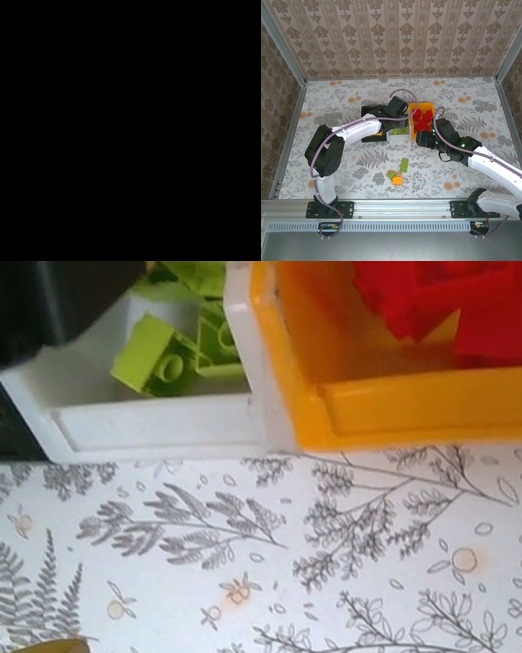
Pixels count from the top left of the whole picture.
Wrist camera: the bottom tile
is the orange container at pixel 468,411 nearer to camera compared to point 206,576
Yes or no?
yes

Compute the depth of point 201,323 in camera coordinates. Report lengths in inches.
10.4 in

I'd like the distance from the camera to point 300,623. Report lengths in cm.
24.9 cm

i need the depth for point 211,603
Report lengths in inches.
10.5 in

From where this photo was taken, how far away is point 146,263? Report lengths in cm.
17.7 cm

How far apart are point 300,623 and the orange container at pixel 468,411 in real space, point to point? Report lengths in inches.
4.4 in

